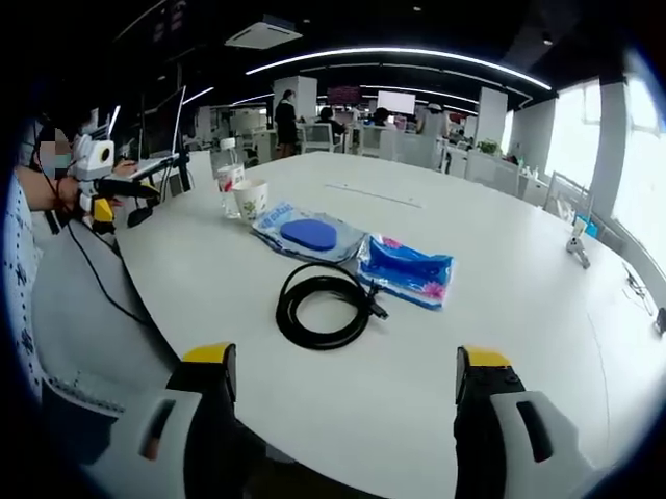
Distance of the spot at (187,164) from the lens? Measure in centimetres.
156.9 cm
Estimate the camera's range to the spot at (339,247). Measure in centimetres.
35.6 cm
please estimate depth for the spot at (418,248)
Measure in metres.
0.382 m
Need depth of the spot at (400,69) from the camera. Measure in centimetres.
382.6 cm
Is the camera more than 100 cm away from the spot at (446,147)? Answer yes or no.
yes
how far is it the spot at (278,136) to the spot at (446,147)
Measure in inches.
108.2 in
